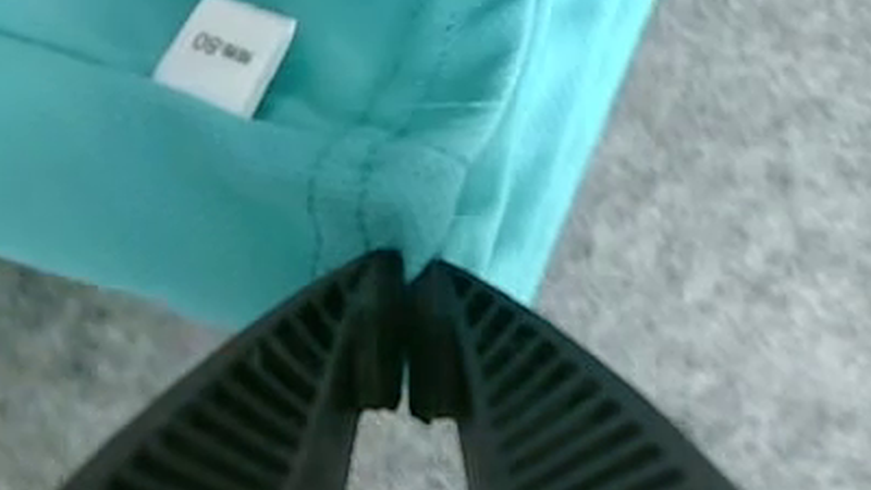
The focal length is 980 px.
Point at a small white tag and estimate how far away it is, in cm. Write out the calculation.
Position in the image: (223, 57)
Edge pixels: (204, 98), (246, 5)
Size in pixels = sqrt((246 - 204)^2 + (98 - 5)^2) = 102 px
True size ≈ 1.6 cm
Distance = focal length * true size / size in pixels = 980 * 1.6 / 102 = 15.4 cm
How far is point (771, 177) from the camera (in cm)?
17.4
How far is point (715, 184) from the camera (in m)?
0.17
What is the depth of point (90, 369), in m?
0.18
